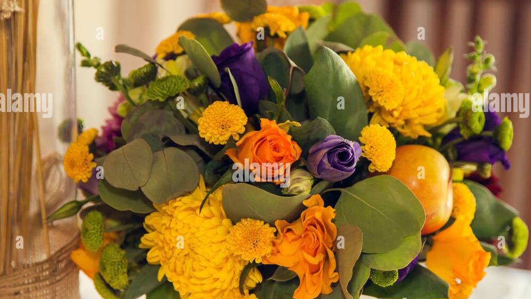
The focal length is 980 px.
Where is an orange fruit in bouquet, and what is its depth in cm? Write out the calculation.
Pixel: (426, 182)
Edges: (409, 145), (444, 224)
Size in pixels = sqrt((444 - 409)^2 + (224 - 145)^2) = 86 px
Physical size ≈ 6.0 cm
Distance = focal length * physical size / size in pixels = 980 * 6.0 / 86 = 68.4 cm
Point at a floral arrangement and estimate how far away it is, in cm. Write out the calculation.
Pixel: (291, 175)
Edges: (68, 175), (507, 164)
Size in pixels = sqrt((507 - 68)^2 + (175 - 164)^2) = 439 px
Physical size ≈ 30.8 cm
Distance = focal length * physical size / size in pixels = 980 * 30.8 / 439 = 68.8 cm
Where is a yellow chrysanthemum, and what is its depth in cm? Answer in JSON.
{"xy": [193, 247], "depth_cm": 65.4}
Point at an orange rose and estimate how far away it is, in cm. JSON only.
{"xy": [308, 248], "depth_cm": 64.2}
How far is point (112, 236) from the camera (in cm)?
72.6
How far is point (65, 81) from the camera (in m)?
0.740
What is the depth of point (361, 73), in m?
0.699
